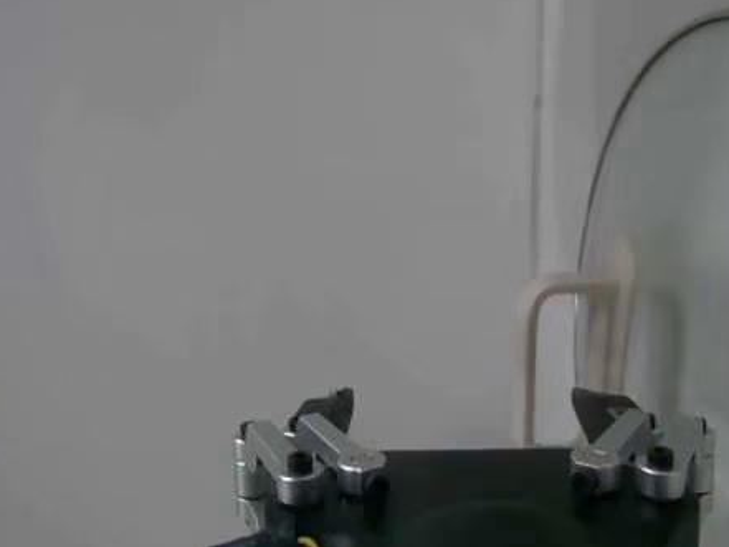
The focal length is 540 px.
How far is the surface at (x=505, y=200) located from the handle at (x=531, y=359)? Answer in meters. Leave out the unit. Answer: 0.166
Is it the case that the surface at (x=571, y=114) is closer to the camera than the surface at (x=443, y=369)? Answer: yep
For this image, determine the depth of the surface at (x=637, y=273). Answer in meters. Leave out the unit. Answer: 0.272
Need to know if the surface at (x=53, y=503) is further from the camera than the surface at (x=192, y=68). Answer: yep
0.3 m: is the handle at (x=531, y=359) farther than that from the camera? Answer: yep
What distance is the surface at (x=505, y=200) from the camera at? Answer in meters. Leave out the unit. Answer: 0.549
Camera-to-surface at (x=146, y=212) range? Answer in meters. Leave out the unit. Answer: 0.599
